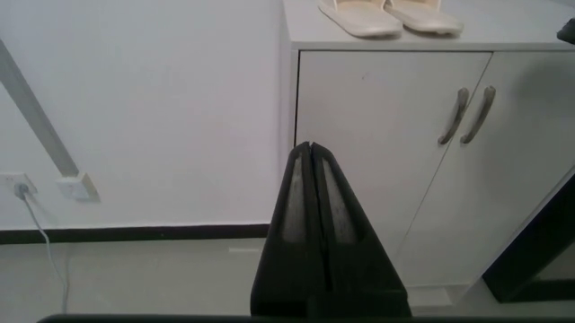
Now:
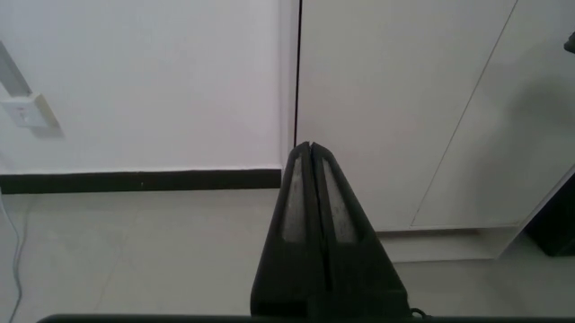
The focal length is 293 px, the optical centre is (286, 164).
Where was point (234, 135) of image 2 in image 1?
[242, 201]
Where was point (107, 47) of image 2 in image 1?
[142, 142]
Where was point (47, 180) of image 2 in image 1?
[85, 233]
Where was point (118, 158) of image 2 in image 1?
[145, 217]
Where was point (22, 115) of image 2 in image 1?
[71, 190]
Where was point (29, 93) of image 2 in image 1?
[77, 173]
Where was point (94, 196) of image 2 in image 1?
[124, 244]
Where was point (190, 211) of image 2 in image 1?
[205, 260]
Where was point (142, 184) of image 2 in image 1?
[164, 235]
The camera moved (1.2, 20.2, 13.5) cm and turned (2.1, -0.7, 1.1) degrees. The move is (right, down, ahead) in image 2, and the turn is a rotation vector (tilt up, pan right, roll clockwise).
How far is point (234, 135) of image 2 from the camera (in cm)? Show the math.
Same point in image 1: (242, 201)
Lens distortion: small
Corrected for the turn = (242, 201) rotated by (-2.1, 0.7, -1.1) degrees = (246, 213)
Disparity in y = 213 − 135 = 78 px
Pixels from centre = 213 − 164 = 49 px
Depth = (focal length × move down − pixels from centre × move ahead) ÷ disparity = (293 × 20.2 − 49 × 13.5) ÷ 78 = (5918.6 − 661.5) ÷ 78 = 5257.1 ÷ 78 = 67.4 cm
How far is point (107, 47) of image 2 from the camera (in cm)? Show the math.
Same point in image 1: (142, 142)
Lens distortion: small
Corrected for the turn = (142, 142) rotated by (-2.1, 0.7, -1.1) degrees = (146, 156)
Disparity in y = 156 − 47 = 109 px
Pixels from centre = 156 − 164 = -8 px
Depth = (focal length × move down − pixels from centre × move ahead) ÷ disparity = (293 × 20.2 − (-8) × 13.5) ÷ 109 = (5918.6 − (-108)) ÷ 109 = 6026.6 ÷ 109 = 55.3 cm
